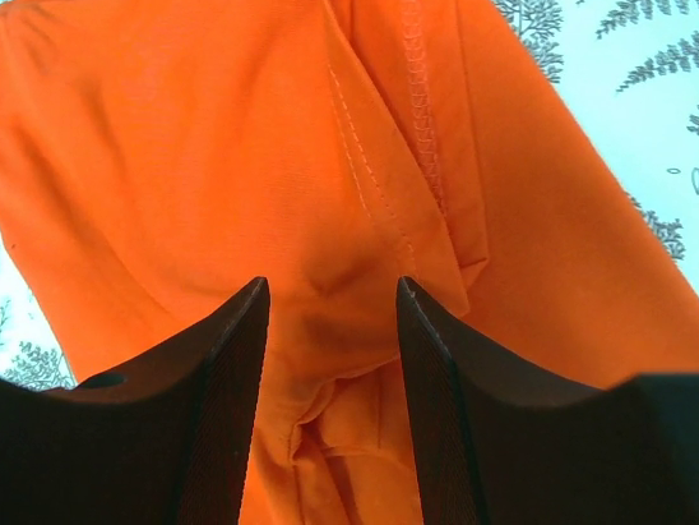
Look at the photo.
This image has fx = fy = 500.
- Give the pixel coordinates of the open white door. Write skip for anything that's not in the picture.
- skip
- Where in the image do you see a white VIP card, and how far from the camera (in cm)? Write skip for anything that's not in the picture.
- skip
